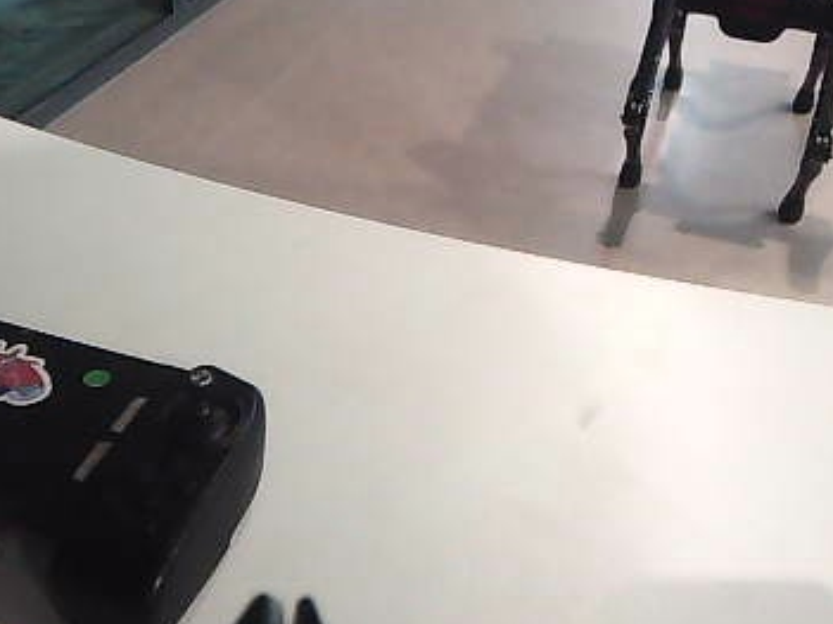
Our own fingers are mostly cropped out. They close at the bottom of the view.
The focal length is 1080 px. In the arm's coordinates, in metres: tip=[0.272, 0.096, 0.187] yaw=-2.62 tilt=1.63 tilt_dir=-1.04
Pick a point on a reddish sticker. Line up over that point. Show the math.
Reddish sticker: pixel (1, 373)
Where the gripper would land: below the picture
Error right in the picture ≈ -0.139 m
Error up in the picture ≈ 0.274 m
Picture right, in the arm's axes = (cos(yaw), sin(yaw)) = (cos(-2.62), sin(-2.62)) = (-0.867, -0.498)
Picture up, in the arm's axes = (-sin(yaw), cos(yaw)) = (0.498, -0.867)
Move = error right * picture right + error up * picture up = -0.139 * (-0.867, -0.498) + 0.274 * (0.498, -0.867) = (0.257, -0.168) m
New position = tip + move = (0.272, 0.096) + (0.257, -0.168) = (0.529, -0.072) m
Distance to move = sqrt(0.257^2 + (-0.168)^2) = 0.307 m
Lined up to begin with (within 0.02 m)? 0.307 >= 0.02, so no
